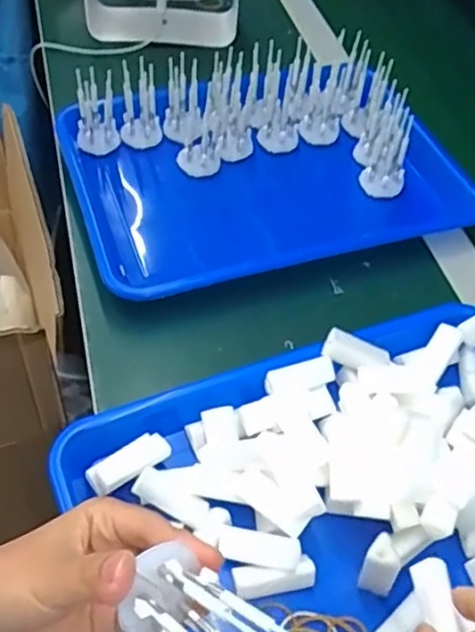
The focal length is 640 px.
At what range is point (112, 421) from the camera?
0.406 meters

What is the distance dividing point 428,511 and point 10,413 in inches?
15.80

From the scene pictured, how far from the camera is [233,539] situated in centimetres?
36.7

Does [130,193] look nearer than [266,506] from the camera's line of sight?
No

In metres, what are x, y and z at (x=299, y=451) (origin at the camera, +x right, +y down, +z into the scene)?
(0.038, 0.083, 0.392)

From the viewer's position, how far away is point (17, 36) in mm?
993

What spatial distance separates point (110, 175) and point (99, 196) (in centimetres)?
3.4

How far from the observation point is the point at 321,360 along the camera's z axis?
0.436 meters

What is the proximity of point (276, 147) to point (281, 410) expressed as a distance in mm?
300

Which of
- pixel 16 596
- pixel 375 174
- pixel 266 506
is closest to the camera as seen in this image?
pixel 16 596

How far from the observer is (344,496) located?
365mm

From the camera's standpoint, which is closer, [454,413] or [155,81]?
[454,413]

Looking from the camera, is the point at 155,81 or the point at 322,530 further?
the point at 155,81

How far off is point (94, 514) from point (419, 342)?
0.270m

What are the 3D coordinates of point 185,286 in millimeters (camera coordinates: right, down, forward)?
(-39, -22, 481)

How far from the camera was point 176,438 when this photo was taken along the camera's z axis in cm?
42.7

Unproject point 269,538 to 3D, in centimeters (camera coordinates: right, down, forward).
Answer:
(1.8, 12.7, 36.6)

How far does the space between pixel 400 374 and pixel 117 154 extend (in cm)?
34.1

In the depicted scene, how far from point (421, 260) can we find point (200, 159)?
0.697 feet

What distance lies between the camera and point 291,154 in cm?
63.1

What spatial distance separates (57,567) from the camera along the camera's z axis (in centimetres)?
27.0

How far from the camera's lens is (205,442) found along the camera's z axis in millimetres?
397

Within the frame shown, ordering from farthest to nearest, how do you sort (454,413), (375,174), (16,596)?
1. (375,174)
2. (454,413)
3. (16,596)
